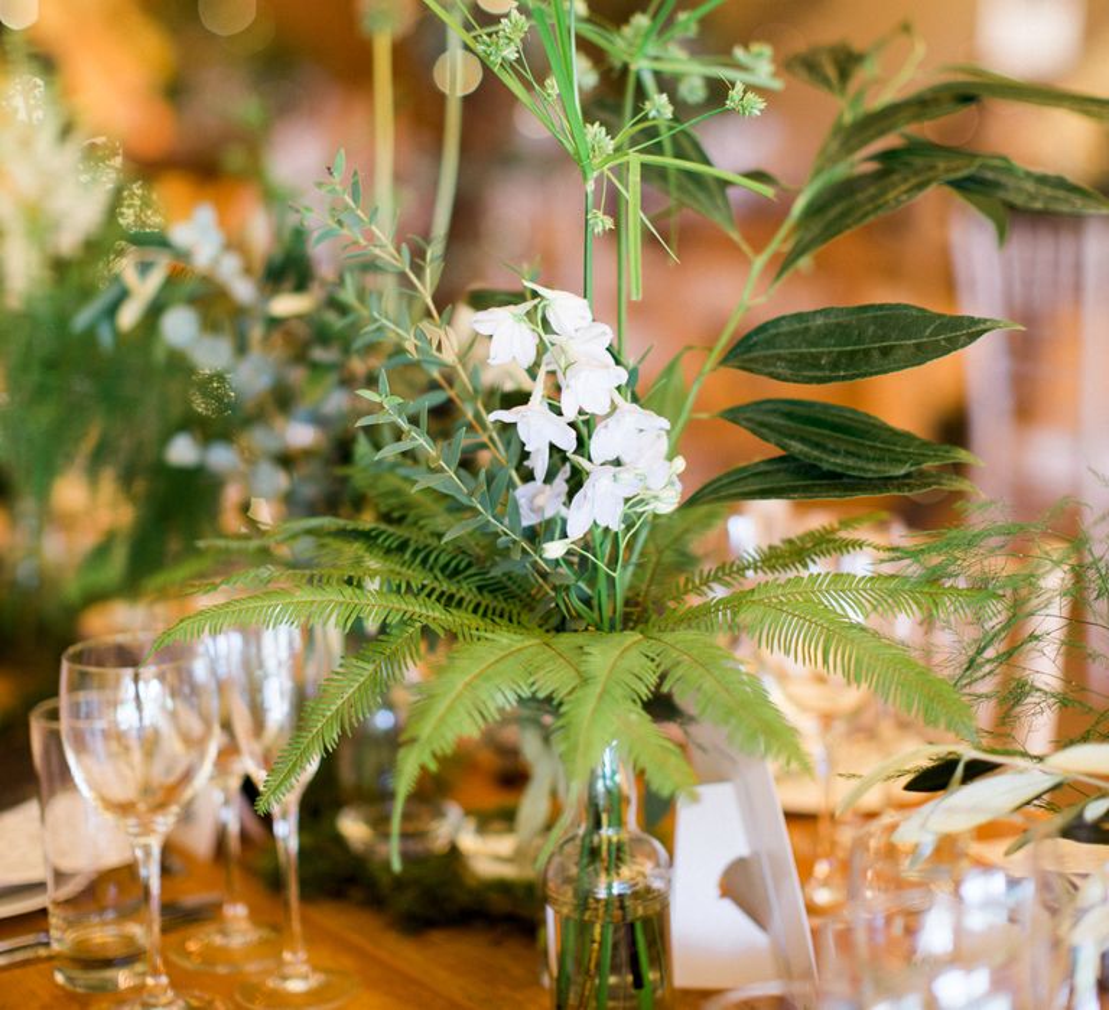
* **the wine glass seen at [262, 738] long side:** 213 millimetres
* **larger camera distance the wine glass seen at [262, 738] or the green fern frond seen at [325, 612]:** the wine glass
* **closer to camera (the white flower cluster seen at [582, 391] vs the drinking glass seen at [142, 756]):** the white flower cluster
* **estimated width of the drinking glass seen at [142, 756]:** 76 millimetres
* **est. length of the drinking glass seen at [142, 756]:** 197 millimetres
